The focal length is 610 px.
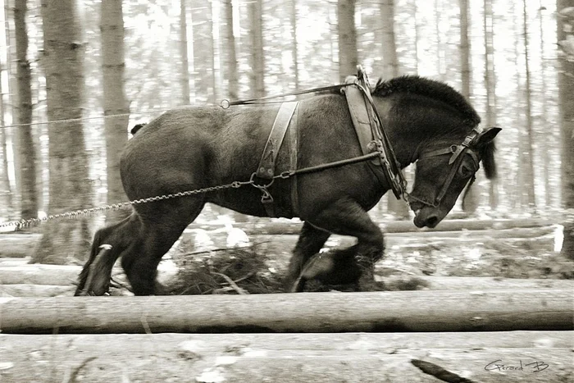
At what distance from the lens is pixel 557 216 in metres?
9.58

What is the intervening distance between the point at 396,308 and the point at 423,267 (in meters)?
2.98

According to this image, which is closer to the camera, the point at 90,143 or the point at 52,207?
the point at 52,207

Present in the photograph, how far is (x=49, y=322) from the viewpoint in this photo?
152 inches

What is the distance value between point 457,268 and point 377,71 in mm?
13532

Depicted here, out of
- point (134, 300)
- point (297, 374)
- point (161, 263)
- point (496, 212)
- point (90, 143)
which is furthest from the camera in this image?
point (90, 143)

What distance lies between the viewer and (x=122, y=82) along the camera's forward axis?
7.98 m

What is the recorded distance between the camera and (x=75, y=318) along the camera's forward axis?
12.6ft

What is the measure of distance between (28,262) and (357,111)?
169 inches

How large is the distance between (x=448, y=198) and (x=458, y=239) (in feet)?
11.9

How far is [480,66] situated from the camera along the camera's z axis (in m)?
27.2

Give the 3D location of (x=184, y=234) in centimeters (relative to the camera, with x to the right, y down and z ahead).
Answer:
(-140, 60, 840)

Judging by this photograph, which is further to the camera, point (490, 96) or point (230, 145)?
point (490, 96)

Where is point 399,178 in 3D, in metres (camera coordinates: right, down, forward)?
(0.89, -0.10, 4.83)

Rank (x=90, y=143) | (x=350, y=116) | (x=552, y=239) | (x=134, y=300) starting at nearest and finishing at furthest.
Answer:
(x=134, y=300) → (x=350, y=116) → (x=552, y=239) → (x=90, y=143)

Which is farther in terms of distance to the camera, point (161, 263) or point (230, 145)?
point (161, 263)

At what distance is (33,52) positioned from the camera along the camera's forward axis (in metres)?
17.3

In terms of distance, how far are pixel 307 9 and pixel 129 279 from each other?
18.9 m

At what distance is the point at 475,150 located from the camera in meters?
4.79

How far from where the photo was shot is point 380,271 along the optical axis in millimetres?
5398

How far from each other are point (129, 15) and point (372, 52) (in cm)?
733

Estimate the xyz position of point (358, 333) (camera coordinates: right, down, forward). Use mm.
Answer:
(411, 812, 3508)

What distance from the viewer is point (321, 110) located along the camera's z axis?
15.8 feet
